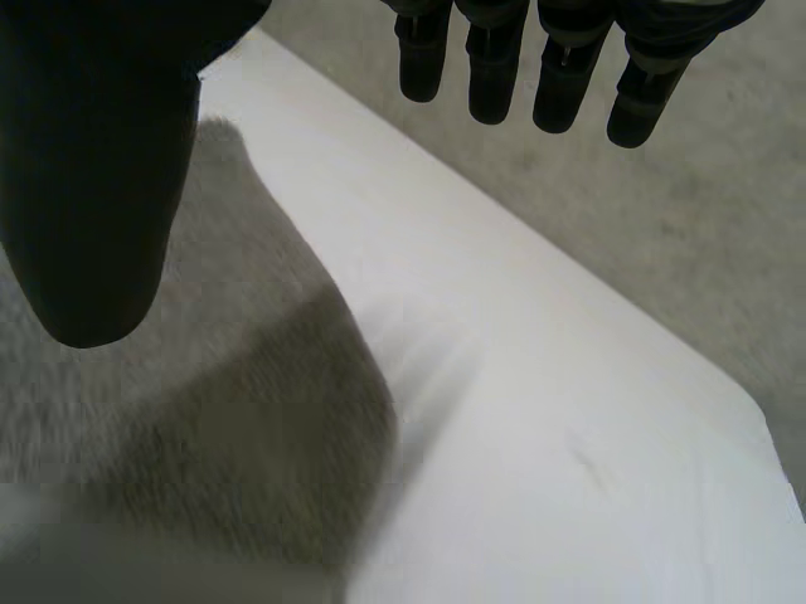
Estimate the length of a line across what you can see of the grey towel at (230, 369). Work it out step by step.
Real size ≈ 20.7 cm
Opposite edges: (46, 486), (342, 299)
Size in pixels = √((342 − 46)² + (486 − 299)²) = 350 px
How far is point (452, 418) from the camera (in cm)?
32.9
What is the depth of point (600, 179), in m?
0.652
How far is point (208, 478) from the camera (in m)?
0.225
